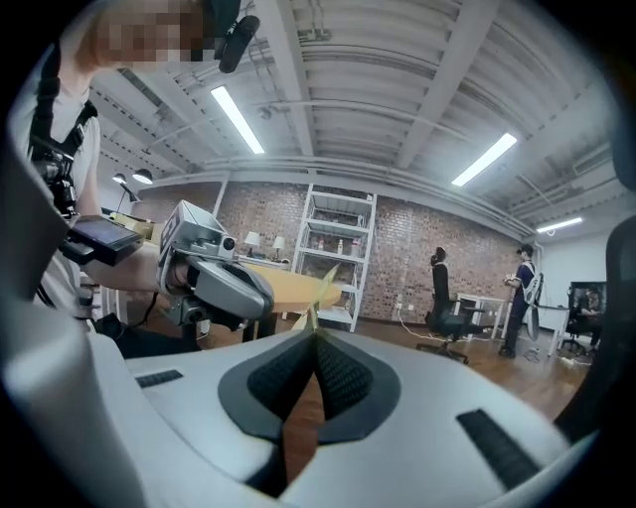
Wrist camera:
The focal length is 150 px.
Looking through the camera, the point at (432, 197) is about 8 ft away.
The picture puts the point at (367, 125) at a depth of 6 ft.
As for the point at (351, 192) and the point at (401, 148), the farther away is the point at (351, 192).
